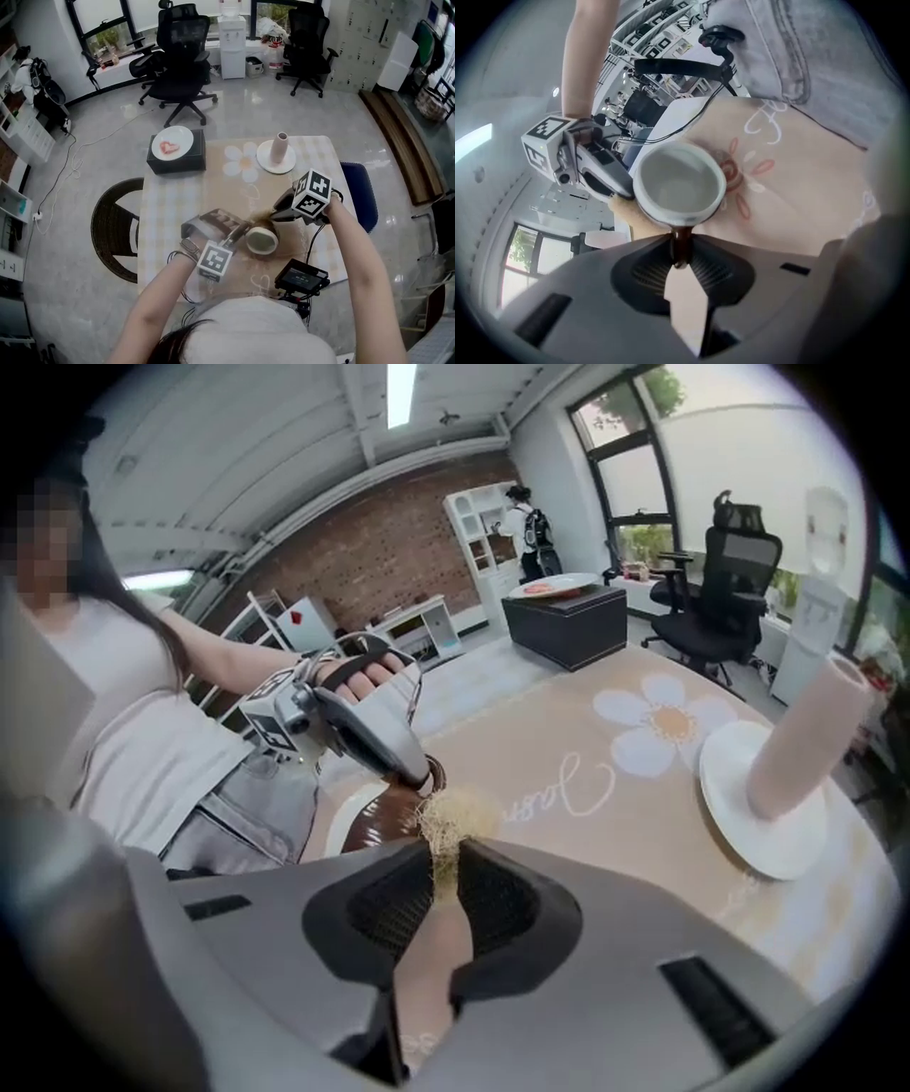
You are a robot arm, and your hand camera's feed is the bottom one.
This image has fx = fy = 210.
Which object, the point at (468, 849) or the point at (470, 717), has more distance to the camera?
The point at (470, 717) is the farther one.
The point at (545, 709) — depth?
I'd estimate 26.3 centimeters.
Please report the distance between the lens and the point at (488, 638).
Depth: 274.4 centimeters.
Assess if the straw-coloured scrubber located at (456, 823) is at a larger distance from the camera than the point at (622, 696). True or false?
False
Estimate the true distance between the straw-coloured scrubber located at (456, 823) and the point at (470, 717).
Straight line: 22.1 centimeters.
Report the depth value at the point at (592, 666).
It's roughly 28.6 centimeters from the lens.
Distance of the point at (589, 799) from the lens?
About 16.1 centimeters.
